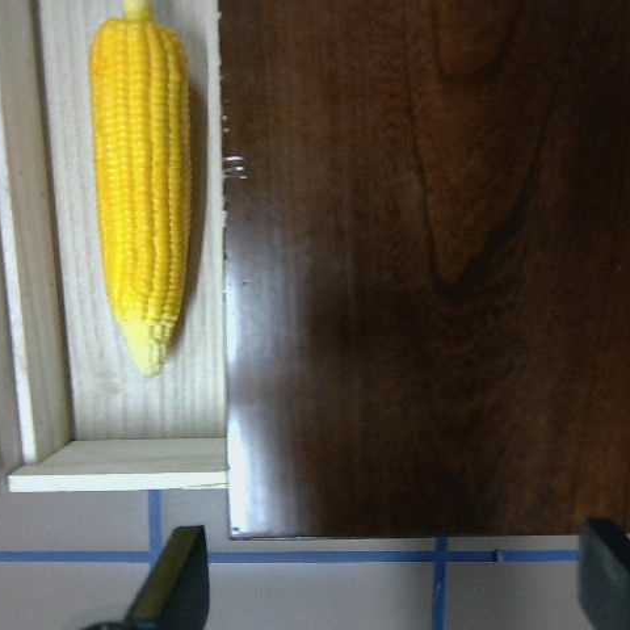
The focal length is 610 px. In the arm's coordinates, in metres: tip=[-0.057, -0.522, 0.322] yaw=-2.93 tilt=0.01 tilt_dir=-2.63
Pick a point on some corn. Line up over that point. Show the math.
Corn: at (137, 59)
Going straight down, the gripper lands at: (366, 414)
Offset right in the image ≈ -0.107 m
Offset up in the image ≈ 0.169 m
Image right, in the arm's axes = (cos(yaw), sin(yaw)) = (cos(-2.93), sin(-2.93)) = (-0.978, -0.210)
Image up, in the arm's axes = (-sin(yaw), cos(yaw)) = (0.210, -0.978)
Move = offset right * image right + offset up * image up = -0.107 * (-0.978, -0.210) + 0.169 * (0.210, -0.978) = (0.140, -0.143) m
Goal = tip + move = (-0.057, -0.522) + (0.140, -0.143) = (0.083, -0.665) m
Length of the move = sqrt(0.140^2 + (-0.143)^2) = 0.200 m
Lined up to begin with (within 0.02 m)? 0.200 >= 0.02, so no
